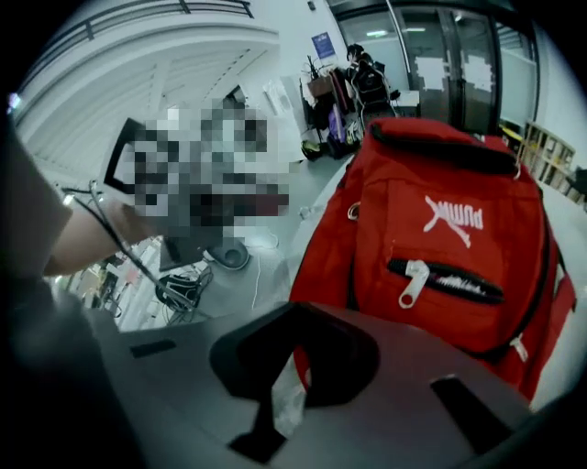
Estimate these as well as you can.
Say the depth of pixel (409, 133).
Around 0.13 meters.
Estimate how far from the lens pixel (412, 161) is.
Around 0.13 meters.
Any idea how far pixel (372, 136) is from pixel (309, 150)?
Around 2.67 meters.
depth from camera for pixel (337, 161)
Around 2.09 meters.
depth from camera for pixel (357, 134)
Around 1.98 meters.
Tell me if pixel (372, 136) is nearer to the camera than 0.1 meters.
Nope.
Give me the direct distance from pixel (412, 161) to pixel (357, 134).
Around 2.62 meters.
